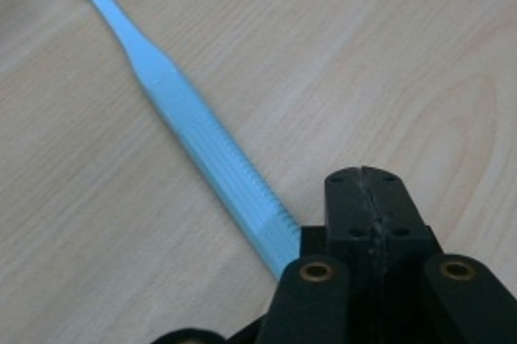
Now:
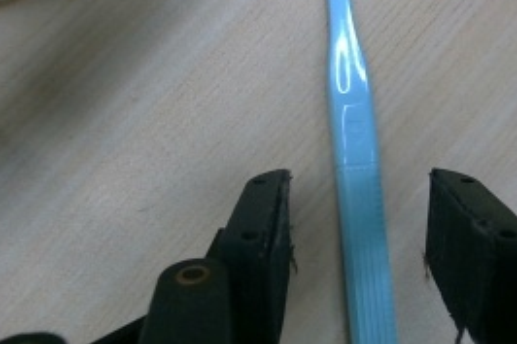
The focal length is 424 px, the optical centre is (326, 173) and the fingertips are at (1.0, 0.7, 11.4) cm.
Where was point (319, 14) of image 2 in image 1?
[115, 42]
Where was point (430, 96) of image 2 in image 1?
[224, 82]
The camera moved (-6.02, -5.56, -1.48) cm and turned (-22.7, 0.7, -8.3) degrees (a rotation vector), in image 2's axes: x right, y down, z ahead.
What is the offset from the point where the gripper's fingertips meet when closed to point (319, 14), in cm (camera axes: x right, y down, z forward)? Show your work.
Match in image 1: (115, 42)
Lens distortion: small
Corrected for the turn = (115, 42) rotated by (22.7, -0.7, 8.3) degrees = (92, -225)
Shift in y = -225 - 14 = -239 px
Pixels from centre = -225 - 173 = -398 px
Depth = (focal length * move down - pixels from centre * move ahead) / shift = (424 * (-5.56) - (-398) * (-1.48)) / (-239) = (-2357.44 - 589.04) / (-239) = -2946.48 / (-239) = 12.3 cm
Right of the camera = (x - centre x) * depth / focal length = (319 - 326) * 12.3 / 424 = -0.2 cm
Down from the camera = (y - centre y) * depth / focal length = (14 - 173) * 12.3 / 424 = -4.6 cm
From the fingertips = (right, down, depth) - fingertips = (-0.2, -4.6, 12.3) - (1.0, 0.7, 11.4) = (-1.2, -5.3, 0.9) cm
If I closed now, would that point be between the fingertips? no
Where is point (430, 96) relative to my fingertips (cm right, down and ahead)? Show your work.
Match in image 1: (224, 82)
Lens distortion: small
Corrected for the turn = (224, 82) rotated by (22.7, -0.7, 8.3) degrees = (229, -141)
Shift in y = -141 - 96 = -237 px
Pixels from centre = -141 - 173 = -314 px
Depth = (focal length * move down - pixels from centre * move ahead) / shift = (424 * (-5.56) - (-314) * (-1.48)) / (-237) = (-2357.44 - 464.72) / (-237) = -2822.16 / (-237) = 11.9 cm
Right of the camera = (x - centre x) * depth / focal length = (430 - 326) * 11.9 / 424 = 2.9 cm
Down from the camera = (y - centre y) * depth / focal length = (96 - 173) * 11.9 / 424 = -2.2 cm
From the fingertips = (right, down, depth) - fingertips = (2.9, -2.2, 11.9) - (1.0, 0.7, 11.4) = (1.9, -2.9, 0.5) cm
If I closed now, would that point be between the fingertips? no
